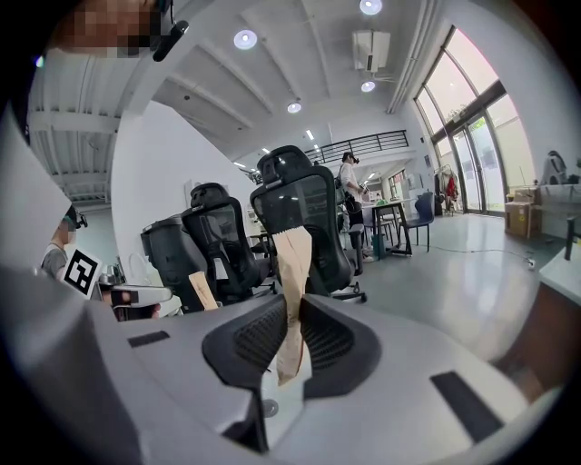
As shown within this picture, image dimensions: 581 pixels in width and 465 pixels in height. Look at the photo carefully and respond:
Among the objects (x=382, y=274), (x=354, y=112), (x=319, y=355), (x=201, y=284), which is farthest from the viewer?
(x=354, y=112)

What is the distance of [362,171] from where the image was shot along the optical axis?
553.4 cm

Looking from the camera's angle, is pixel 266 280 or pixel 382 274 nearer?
pixel 266 280

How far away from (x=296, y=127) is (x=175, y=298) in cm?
660.2

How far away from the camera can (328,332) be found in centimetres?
7.6

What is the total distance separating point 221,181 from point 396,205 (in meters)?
3.727

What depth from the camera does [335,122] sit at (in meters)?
4.843

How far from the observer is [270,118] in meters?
4.909

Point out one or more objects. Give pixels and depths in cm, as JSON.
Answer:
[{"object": "sleeve", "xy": [292, 273], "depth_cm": 9.9}]

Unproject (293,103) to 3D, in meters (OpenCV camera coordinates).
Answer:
(-0.017, -4.840, 4.123)

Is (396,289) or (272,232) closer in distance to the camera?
(272,232)

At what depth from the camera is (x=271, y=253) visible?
1127 mm

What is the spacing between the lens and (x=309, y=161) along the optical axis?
2.078 ft

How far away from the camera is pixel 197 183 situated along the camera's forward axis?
2368mm

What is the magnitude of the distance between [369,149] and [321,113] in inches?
96.96

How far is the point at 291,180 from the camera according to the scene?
2.021ft

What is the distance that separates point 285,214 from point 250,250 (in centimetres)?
39.1

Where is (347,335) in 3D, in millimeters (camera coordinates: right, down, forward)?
(29, 57, 61)
